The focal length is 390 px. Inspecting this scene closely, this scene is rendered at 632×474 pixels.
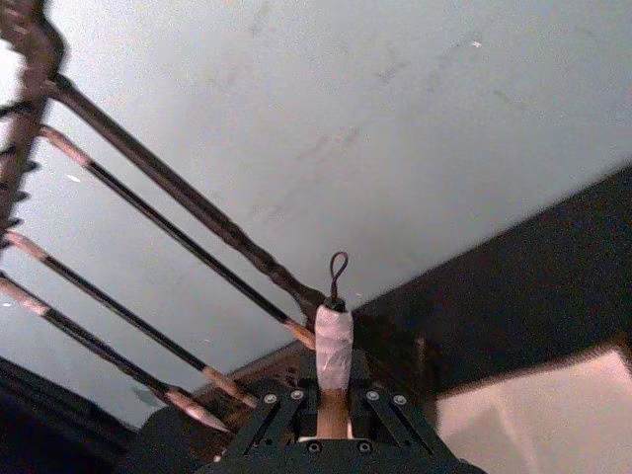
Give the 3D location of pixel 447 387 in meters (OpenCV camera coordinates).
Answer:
(0.104, 0.117, 0.300)

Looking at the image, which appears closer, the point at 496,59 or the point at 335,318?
the point at 335,318

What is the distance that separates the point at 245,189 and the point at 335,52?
0.172 m

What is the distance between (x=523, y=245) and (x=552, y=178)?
0.063 metres

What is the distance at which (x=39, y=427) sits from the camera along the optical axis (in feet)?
2.863

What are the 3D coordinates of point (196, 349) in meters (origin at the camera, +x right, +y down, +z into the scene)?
(-0.200, 0.190, 0.660)

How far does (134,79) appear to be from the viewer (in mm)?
369

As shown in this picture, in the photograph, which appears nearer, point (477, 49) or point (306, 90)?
point (477, 49)

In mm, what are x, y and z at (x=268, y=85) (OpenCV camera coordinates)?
(-40, -134, 342)

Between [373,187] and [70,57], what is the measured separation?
0.318 metres

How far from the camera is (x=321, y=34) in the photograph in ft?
1.005

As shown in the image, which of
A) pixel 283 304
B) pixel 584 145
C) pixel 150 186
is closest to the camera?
pixel 584 145

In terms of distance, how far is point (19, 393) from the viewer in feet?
2.860

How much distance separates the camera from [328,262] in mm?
460

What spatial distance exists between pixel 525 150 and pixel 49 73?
34.0 cm

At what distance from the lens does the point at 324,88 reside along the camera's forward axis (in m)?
0.333

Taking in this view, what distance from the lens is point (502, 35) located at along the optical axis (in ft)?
0.915

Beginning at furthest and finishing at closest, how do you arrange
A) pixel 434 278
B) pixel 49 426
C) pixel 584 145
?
1. pixel 49 426
2. pixel 434 278
3. pixel 584 145

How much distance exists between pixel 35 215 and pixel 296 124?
418 mm

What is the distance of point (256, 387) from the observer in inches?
13.82

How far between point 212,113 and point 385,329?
0.835ft

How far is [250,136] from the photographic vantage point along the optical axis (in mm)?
379

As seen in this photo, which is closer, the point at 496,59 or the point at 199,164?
the point at 496,59
